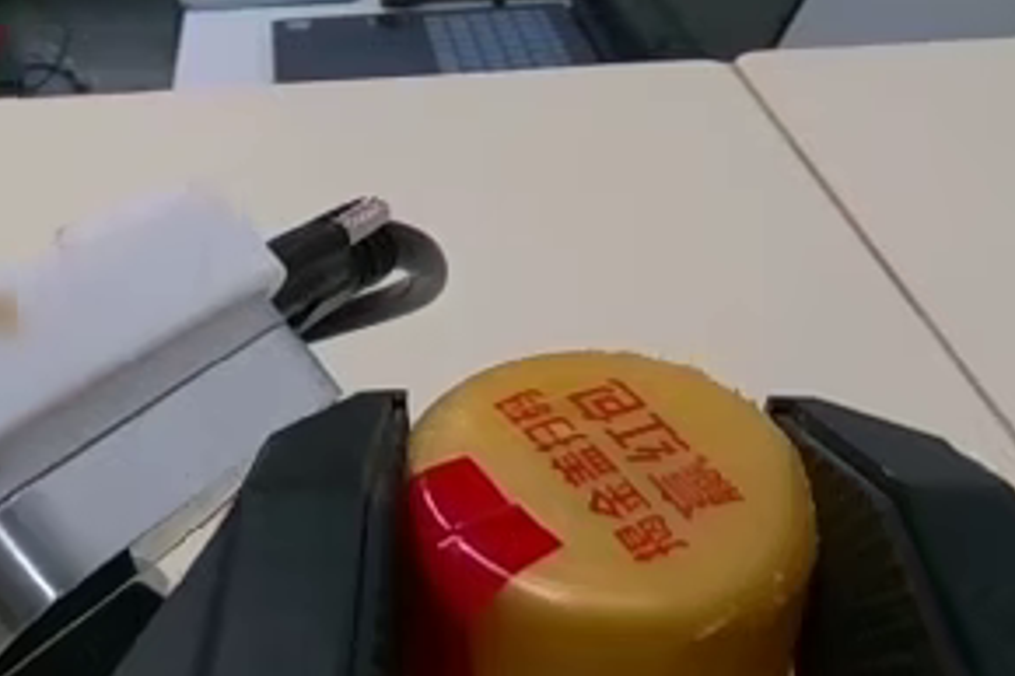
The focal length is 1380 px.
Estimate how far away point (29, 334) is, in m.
0.113
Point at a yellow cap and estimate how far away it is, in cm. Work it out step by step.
Pixel: (610, 513)
Opposite edges: (416, 598), (804, 603)
Size in pixels = sqrt((804 - 416)**2 + (603 - 598)**2) = 388 px
Real size ~ 2.3 cm
Depth = focal length * real size / size in pixels = 1380 * 2.3 / 388 = 8.2 cm
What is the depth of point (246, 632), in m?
0.069
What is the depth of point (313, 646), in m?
0.067
